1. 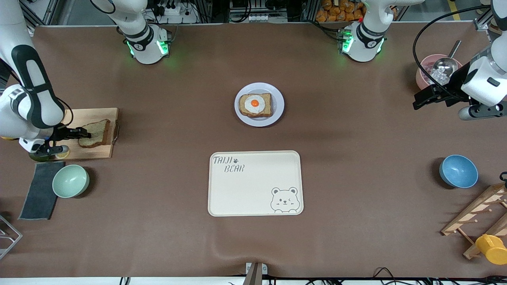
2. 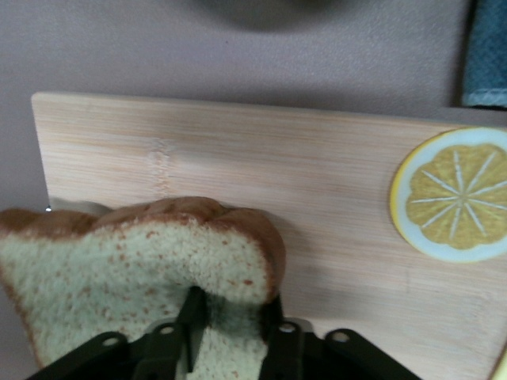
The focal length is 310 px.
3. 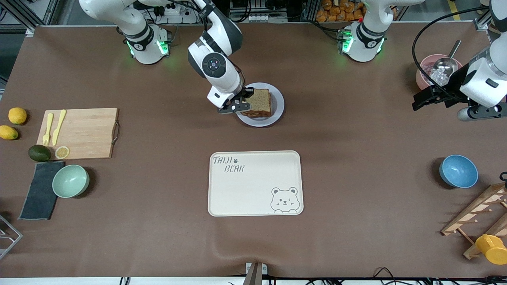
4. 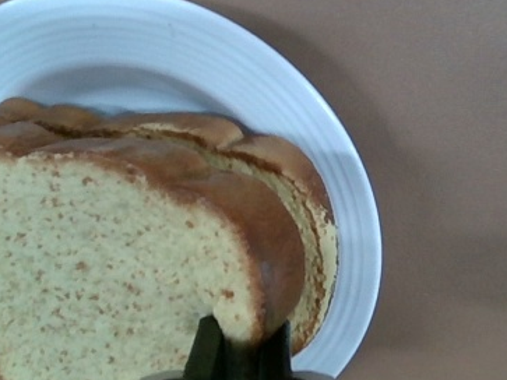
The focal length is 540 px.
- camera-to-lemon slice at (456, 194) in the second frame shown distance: 12.6 cm
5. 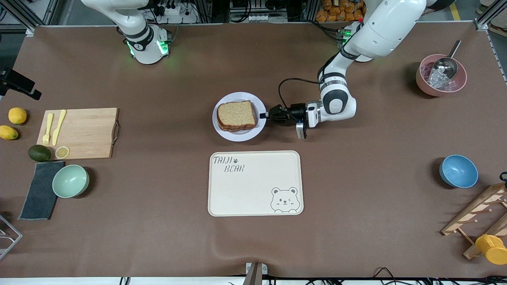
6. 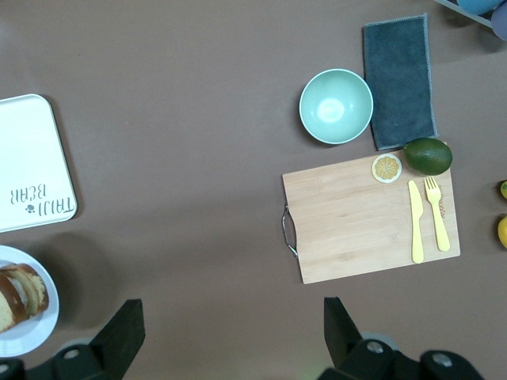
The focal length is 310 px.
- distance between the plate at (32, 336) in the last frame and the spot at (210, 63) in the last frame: 63.9 cm
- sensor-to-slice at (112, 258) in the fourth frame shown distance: 17.2 cm
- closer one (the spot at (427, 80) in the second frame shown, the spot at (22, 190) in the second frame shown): the spot at (427, 80) in the second frame shown
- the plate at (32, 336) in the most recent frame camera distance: 59.4 cm
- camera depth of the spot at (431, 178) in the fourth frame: 23.1 cm
